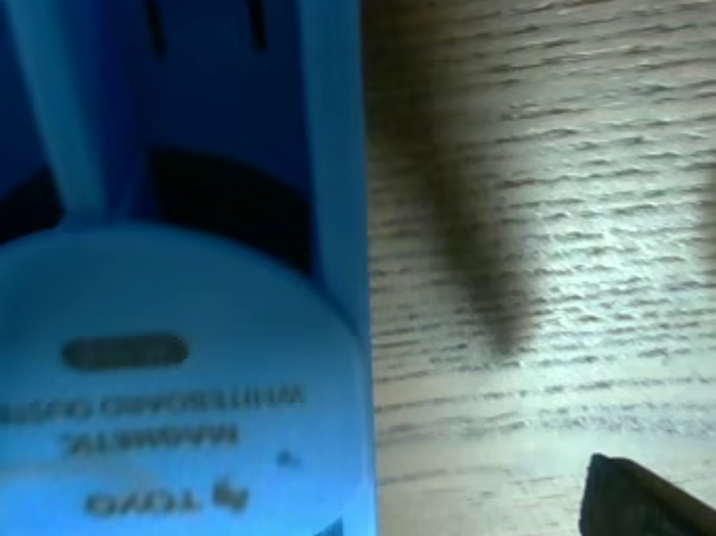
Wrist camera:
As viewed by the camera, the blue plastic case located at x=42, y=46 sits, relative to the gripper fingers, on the left.
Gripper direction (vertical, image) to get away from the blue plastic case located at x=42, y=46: down.
